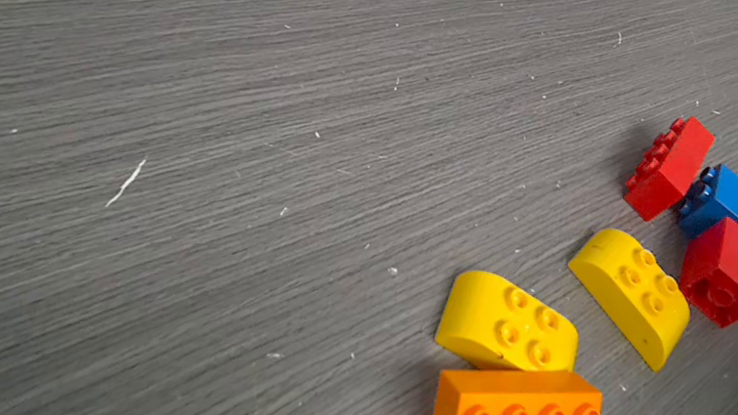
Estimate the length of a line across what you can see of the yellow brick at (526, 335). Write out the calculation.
True span ≈ 5.9 cm
Edge pixels: (446, 306), (575, 354)
Span in the image = √((575 - 446)² + (354 - 306)²) = 138 px
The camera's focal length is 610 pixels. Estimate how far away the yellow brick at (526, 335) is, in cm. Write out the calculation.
Depth = focal length × true span / span in the image = 610 × 5.9 / 138 = 26.1 cm
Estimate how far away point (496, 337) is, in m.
0.250
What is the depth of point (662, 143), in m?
0.364
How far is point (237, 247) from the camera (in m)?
0.245
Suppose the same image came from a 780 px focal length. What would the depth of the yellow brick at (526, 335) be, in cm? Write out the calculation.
Depth = focal length × true span / span in the image = 780 × 5.9 / 138 = 33.3 cm
